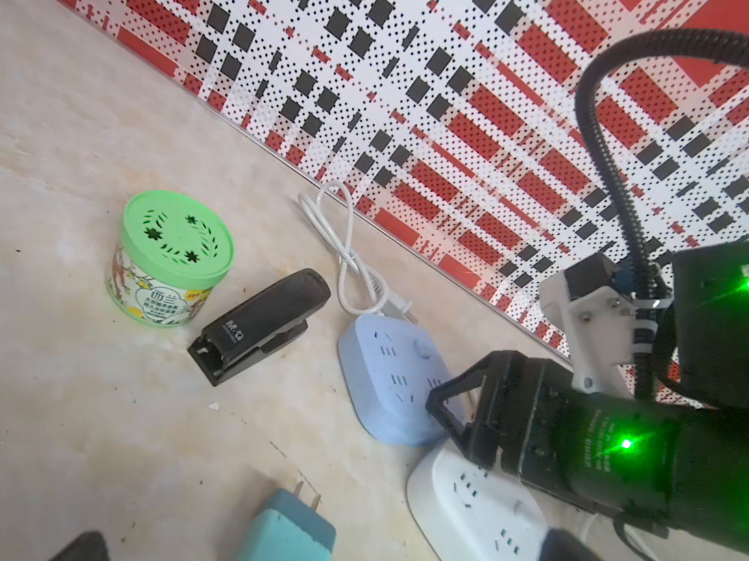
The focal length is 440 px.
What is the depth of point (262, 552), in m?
0.208
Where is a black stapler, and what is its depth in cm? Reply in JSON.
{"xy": [260, 322], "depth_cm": 27.8}
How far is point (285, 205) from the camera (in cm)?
45.4
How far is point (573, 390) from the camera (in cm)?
25.8
